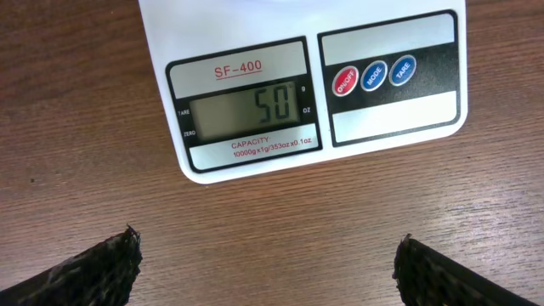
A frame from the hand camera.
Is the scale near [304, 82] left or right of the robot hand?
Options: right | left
right

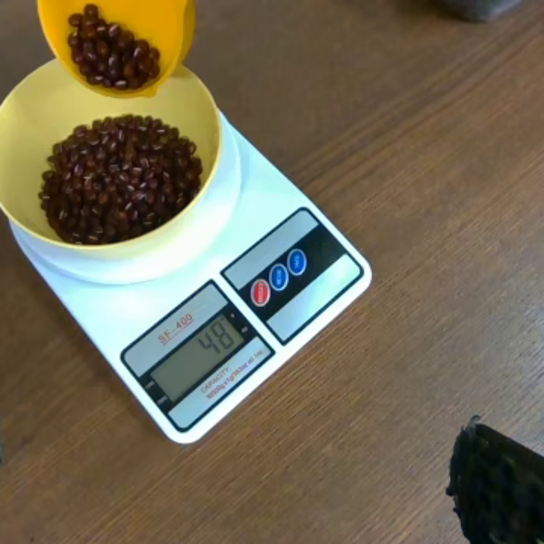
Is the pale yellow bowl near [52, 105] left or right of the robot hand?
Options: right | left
left

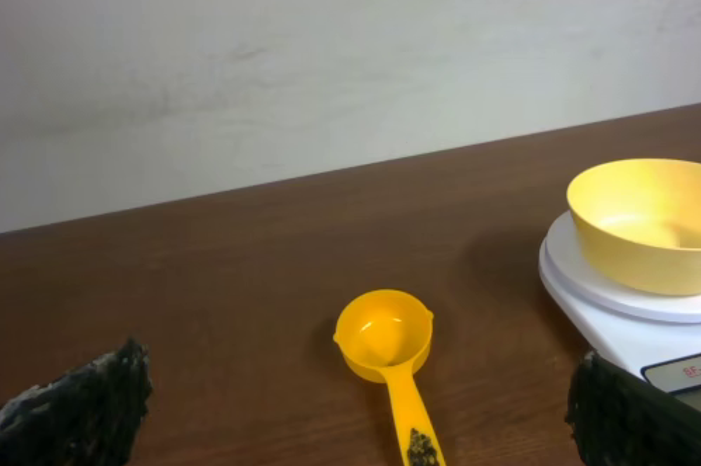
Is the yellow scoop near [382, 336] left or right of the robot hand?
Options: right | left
right

